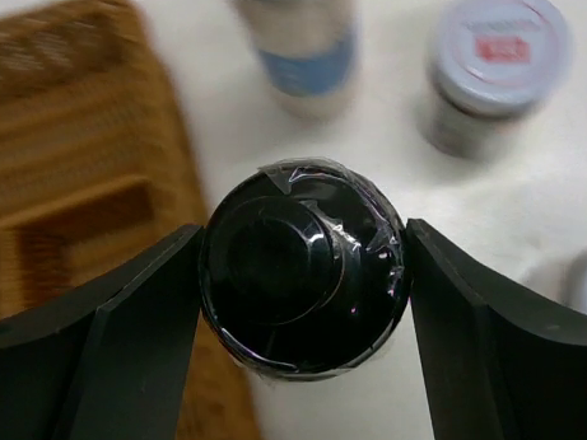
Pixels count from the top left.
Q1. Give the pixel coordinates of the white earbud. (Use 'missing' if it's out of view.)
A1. missing

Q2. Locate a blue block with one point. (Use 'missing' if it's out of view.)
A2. missing

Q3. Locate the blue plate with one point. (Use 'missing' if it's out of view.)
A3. missing

